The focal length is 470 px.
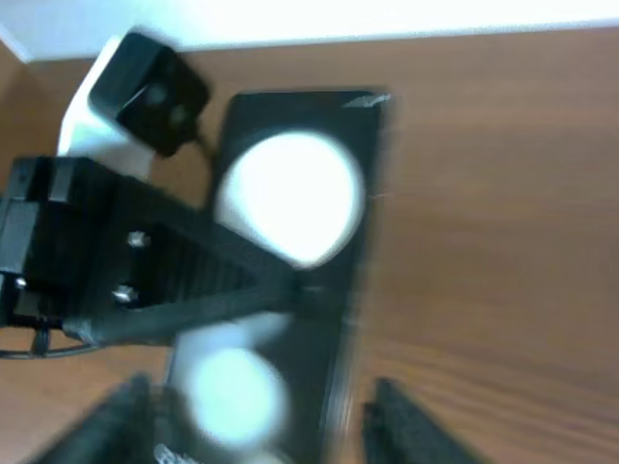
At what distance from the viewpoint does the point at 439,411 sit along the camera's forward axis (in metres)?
0.36

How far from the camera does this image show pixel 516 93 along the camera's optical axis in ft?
1.62

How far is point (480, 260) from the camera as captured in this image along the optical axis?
0.41 metres

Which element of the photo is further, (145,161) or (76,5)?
(76,5)

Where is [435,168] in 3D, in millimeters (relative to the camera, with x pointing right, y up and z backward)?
(122, 62, -474)

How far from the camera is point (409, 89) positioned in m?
0.54

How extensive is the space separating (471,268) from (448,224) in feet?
0.16

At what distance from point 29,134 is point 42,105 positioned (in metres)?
0.07

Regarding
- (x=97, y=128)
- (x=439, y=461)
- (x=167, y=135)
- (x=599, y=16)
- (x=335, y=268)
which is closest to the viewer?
(x=439, y=461)

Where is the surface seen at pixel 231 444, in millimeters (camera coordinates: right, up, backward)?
(-27, -74, -162)

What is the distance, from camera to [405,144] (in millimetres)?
500

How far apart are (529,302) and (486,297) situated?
0.102 ft

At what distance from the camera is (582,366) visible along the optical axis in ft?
1.16

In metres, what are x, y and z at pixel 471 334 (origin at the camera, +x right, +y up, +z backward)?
(0.126, -0.080, -0.384)

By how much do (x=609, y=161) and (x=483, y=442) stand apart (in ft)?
0.87

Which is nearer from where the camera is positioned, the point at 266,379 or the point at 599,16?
the point at 266,379

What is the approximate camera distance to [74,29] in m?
0.73

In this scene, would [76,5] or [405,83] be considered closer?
[405,83]

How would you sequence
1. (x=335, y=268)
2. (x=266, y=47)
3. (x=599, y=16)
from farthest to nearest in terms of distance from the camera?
(x=266, y=47), (x=599, y=16), (x=335, y=268)

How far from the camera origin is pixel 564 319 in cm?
37.3

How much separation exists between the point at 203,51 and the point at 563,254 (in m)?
0.55

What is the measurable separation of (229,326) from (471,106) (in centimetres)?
41.6

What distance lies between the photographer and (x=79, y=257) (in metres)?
0.17
